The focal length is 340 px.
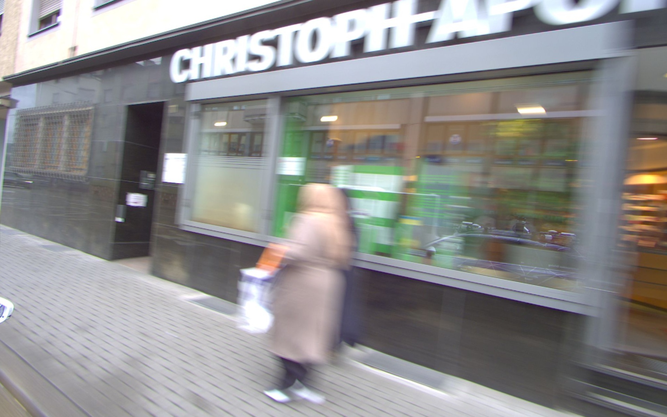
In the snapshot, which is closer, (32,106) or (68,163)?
(68,163)

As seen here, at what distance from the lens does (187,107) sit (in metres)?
5.03

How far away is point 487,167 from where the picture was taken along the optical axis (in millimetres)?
3744

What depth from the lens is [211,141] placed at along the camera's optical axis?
216 inches

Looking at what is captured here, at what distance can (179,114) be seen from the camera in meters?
5.48

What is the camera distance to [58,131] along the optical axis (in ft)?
25.3

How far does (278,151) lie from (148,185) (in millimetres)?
3921

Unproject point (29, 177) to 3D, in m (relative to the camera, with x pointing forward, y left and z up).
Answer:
(8.38, 7.47, 0.94)

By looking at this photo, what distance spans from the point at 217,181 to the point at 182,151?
103 centimetres

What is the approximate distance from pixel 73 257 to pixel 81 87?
11.4 ft

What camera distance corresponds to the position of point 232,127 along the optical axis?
6477 millimetres

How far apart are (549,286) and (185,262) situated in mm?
5590

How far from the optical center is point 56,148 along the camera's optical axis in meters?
7.69

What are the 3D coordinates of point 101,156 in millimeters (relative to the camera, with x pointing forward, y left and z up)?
(6719, 4570, 1150)

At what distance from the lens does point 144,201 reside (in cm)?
680

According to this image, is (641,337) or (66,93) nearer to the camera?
(641,337)

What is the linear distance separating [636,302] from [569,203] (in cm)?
497

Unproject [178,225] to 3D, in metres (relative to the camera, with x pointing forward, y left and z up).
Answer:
(5.09, 2.33, -0.10)

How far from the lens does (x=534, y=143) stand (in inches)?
129

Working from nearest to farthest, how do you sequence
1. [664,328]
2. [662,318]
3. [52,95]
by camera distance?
[664,328] < [662,318] < [52,95]

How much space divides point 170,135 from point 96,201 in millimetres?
2464

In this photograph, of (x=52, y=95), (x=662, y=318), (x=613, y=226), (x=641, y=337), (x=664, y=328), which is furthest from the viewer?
(x=52, y=95)
